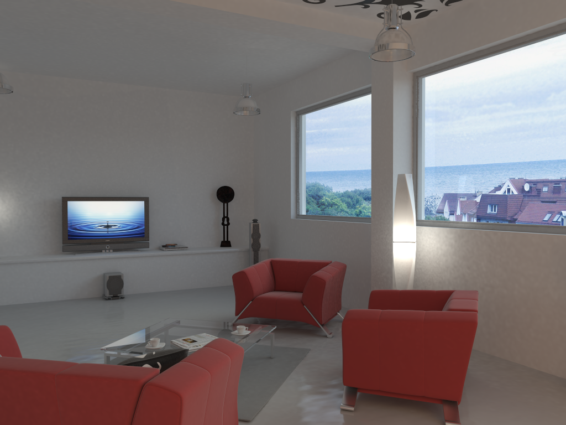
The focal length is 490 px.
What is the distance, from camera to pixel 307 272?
610 centimetres

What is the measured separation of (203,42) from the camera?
622 centimetres

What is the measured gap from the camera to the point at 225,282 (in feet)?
28.5

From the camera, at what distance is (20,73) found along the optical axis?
765 centimetres

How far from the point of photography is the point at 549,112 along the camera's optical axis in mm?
4332

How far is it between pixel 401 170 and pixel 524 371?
248 centimetres

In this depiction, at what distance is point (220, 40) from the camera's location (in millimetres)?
6118

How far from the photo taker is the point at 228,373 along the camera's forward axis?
2640 mm

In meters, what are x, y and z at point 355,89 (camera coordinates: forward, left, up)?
(6.63, -0.98, 1.66)

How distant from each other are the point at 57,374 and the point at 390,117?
458 cm

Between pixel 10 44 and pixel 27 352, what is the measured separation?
12.9ft

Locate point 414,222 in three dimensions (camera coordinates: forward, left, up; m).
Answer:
(5.20, -1.40, -0.11)

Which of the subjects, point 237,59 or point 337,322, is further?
point 237,59

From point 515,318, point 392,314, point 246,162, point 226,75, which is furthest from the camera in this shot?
point 246,162

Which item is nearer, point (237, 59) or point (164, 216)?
point (237, 59)

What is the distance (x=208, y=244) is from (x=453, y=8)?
581 centimetres

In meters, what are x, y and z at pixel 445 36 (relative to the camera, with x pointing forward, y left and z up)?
(5.20, -1.73, 1.87)

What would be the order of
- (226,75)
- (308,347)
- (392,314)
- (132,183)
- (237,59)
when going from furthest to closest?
(132,183) → (226,75) → (237,59) → (308,347) → (392,314)

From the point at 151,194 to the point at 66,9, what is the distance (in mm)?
3932

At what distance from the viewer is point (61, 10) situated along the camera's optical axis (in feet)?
17.0

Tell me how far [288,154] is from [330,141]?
110 centimetres

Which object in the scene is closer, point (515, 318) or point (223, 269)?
point (515, 318)

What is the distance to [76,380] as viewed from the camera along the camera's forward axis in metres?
2.11
